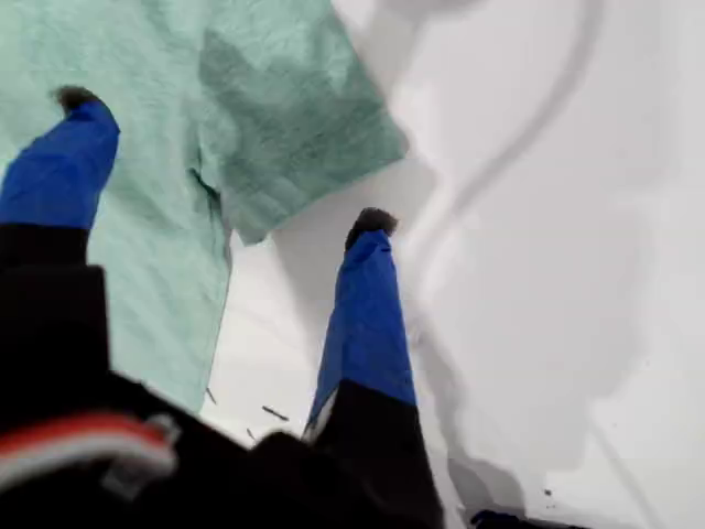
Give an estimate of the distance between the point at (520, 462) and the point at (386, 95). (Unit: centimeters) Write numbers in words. Eighteen centimetres
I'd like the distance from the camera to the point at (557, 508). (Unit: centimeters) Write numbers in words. Twenty-six centimetres
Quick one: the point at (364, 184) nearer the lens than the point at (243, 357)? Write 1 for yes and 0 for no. 1
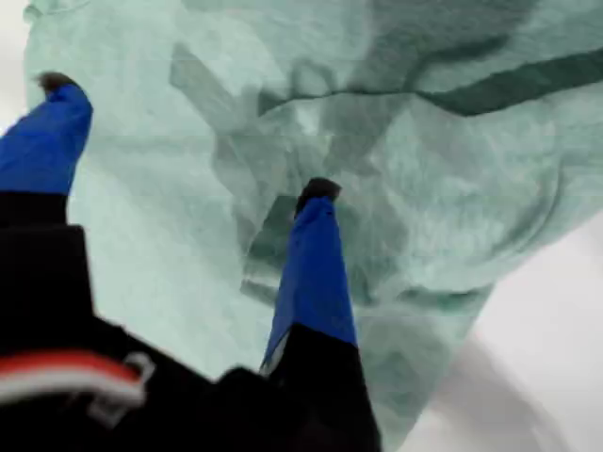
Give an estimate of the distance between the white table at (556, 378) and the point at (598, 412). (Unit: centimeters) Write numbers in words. Two centimetres
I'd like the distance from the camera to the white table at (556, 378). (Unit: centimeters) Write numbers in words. Seventeen centimetres
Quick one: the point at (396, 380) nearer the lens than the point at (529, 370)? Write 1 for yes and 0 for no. 0
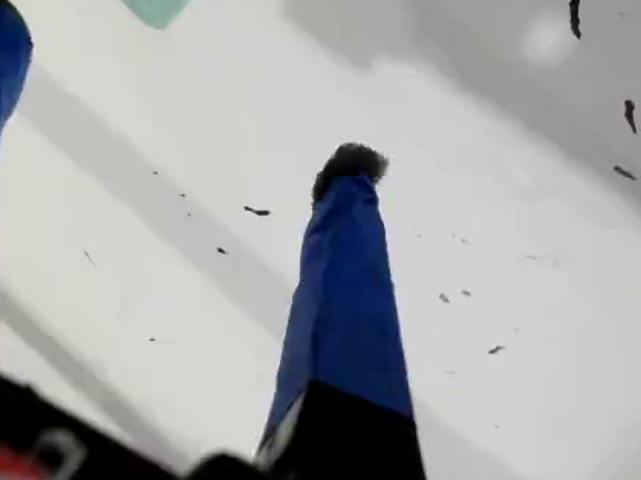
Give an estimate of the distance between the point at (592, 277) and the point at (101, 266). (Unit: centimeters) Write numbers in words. Twenty centimetres
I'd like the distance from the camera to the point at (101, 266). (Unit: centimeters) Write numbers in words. Thirty-two centimetres
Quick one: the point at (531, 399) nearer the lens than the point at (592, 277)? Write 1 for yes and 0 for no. 0
